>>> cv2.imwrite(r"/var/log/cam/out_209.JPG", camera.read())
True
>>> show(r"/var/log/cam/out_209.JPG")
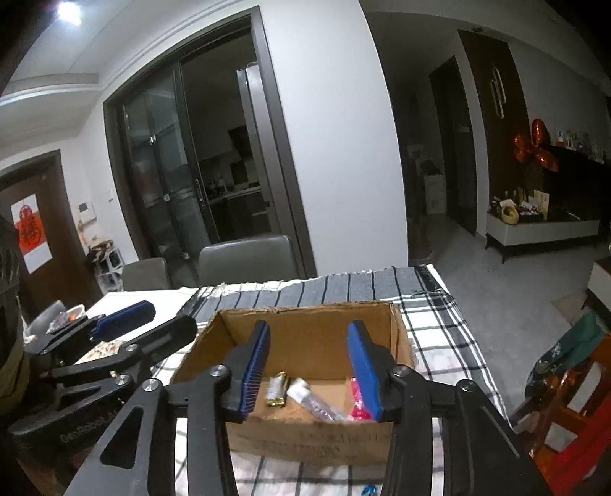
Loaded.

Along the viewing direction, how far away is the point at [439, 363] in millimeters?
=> about 306 mm
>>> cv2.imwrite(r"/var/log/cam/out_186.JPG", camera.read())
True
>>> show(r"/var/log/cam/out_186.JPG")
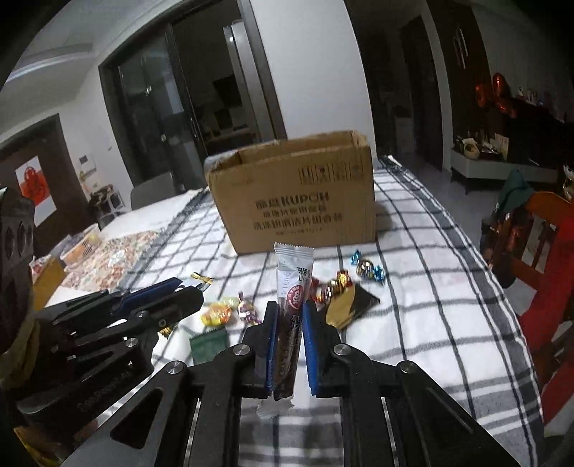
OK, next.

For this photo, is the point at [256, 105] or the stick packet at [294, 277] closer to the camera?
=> the stick packet at [294, 277]
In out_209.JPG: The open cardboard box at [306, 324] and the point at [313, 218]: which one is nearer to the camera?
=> the open cardboard box at [306, 324]
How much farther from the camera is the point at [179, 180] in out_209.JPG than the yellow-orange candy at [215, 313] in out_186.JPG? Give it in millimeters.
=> 1209 mm
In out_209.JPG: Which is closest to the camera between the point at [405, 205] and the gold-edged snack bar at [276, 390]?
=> the gold-edged snack bar at [276, 390]
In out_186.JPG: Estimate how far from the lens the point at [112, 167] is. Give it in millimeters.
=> about 1586 mm
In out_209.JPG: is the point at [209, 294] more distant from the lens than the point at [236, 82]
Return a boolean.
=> false
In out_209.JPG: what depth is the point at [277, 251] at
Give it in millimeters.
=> about 709 mm
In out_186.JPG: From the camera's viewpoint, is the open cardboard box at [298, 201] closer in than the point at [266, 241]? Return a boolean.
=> true
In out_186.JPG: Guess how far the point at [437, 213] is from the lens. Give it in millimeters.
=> about 341 mm
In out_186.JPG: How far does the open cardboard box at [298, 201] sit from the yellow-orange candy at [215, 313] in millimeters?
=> about 182 mm
